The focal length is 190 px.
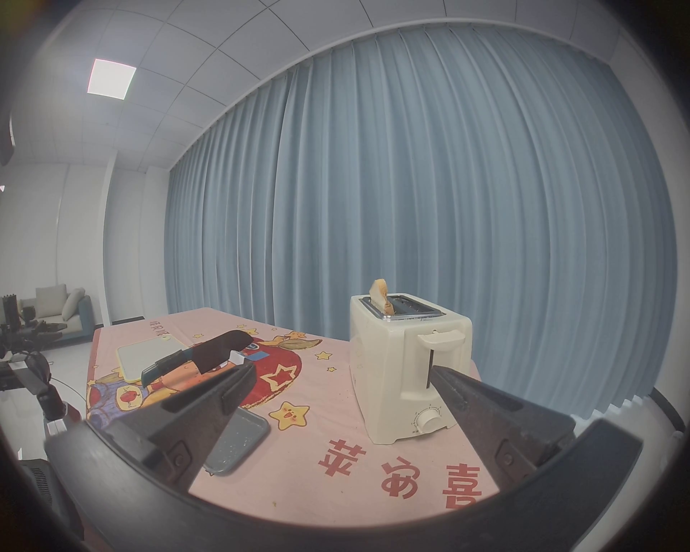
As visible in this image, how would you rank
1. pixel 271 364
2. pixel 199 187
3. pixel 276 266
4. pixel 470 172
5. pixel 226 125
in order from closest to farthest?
pixel 271 364 → pixel 470 172 → pixel 276 266 → pixel 226 125 → pixel 199 187

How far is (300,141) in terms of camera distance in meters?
1.007

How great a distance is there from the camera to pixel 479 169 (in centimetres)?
60.8

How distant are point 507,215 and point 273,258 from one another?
1.283m

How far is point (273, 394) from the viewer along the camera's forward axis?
0.275 m

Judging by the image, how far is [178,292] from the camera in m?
2.169

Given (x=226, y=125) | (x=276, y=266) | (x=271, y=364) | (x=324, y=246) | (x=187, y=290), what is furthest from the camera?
(x=187, y=290)

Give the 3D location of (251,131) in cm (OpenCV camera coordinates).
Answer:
(-81.2, -124.8, 126.1)

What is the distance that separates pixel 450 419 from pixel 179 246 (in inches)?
122.61

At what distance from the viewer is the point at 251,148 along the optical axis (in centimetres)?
127.6

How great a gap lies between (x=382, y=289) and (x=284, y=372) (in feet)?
0.882

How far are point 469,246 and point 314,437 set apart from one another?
818mm

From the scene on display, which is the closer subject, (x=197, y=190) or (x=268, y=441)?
(x=268, y=441)

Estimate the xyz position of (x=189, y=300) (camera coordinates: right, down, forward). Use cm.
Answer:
(-201.3, 31.7, 196.9)

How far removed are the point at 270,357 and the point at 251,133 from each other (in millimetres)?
1783

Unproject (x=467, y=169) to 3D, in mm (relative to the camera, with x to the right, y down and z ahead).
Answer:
(525, -460, 649)

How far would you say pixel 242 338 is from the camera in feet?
1.327

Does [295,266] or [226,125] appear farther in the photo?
[226,125]

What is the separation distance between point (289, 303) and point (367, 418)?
1.080 m

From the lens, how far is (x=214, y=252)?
1.544m

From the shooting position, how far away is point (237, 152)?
1.351 metres

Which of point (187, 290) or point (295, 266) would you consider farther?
point (187, 290)

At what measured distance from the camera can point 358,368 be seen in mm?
260
